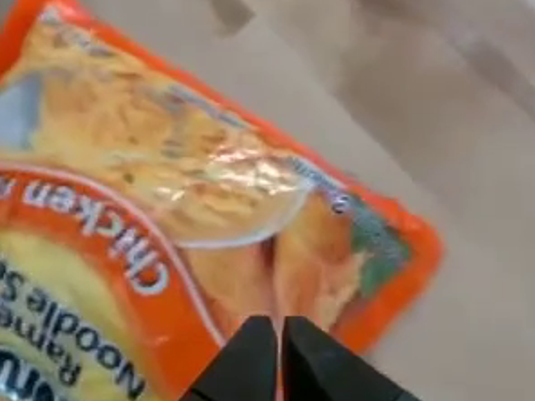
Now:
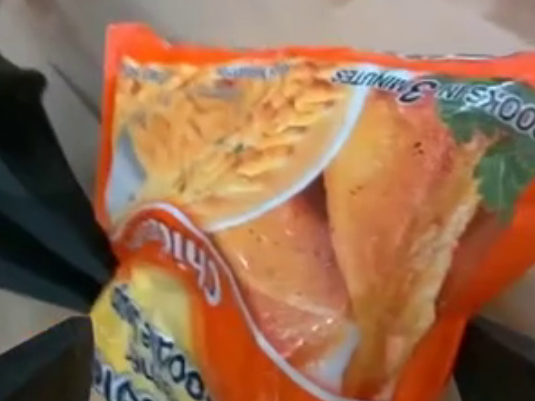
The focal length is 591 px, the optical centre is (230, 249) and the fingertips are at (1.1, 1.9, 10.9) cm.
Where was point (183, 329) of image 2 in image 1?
[100, 309]
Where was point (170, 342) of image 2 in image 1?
[76, 315]
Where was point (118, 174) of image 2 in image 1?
[0, 108]
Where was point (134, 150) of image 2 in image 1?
[38, 98]
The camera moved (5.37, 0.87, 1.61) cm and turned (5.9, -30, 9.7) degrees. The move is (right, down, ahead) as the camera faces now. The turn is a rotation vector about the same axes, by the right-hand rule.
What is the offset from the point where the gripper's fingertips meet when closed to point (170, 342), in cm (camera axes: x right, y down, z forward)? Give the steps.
Match in image 1: (76, 315)
Lens distortion: small
Without the rotation = (76, 315) rotated by (-5.9, 30, -9.7) degrees = (411, 378)
Disparity in x = 411 - 170 = 241 px
Pixels from centre = 411 - 230 = 181 px
Depth = (focal length * move right - pixels from centre * move ahead) / disparity = (591 * 5.37 - 181 * 1.61) / 241 = (3173.67 - 291.41) / 241 = 2882.26 / 241 = 12.0 cm
Right of the camera = (x - centre x) * depth / focal length = (170 - 230) * 12.0 / 591 = -1.2 cm
Down from the camera = (y - centre y) * depth / focal length = (342 - 249) * 12.0 / 591 = 1.9 cm
From the fingertips = (right, down, depth) - fingertips = (-1.2, 1.9, 12.0) - (1.1, 1.9, 10.9) = (-2.3, 0.0, 1.1) cm
Between the fingers? maybe
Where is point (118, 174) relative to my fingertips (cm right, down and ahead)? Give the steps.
Match in image 1: (0, 108)
Lens distortion: small
Without the rotation = (0, 108) rotated by (-5.9, 30, -9.7) degrees = (307, 191)
Disparity in x = 307 - 118 = 189 px
Pixels from centre = 307 - 230 = 77 px
Depth = (focal length * move right - pixels from centre * move ahead) / disparity = (591 * 5.37 - 77 * 1.61) / 189 = (3173.67 - 123.97) / 189 = 3049.7 / 189 = 16.1 cm
Right of the camera = (x - centre x) * depth / focal length = (118 - 230) * 16.1 / 591 = -3.1 cm
Down from the camera = (y - centre y) * depth / focal length = (174 - 249) * 16.1 / 591 = -2.0 cm
From the fingertips = (right, down, depth) - fingertips = (-3.1, -2.0, 16.1) - (1.1, 1.9, 10.9) = (-4.2, -3.9, 5.2) cm
Between the fingers? no
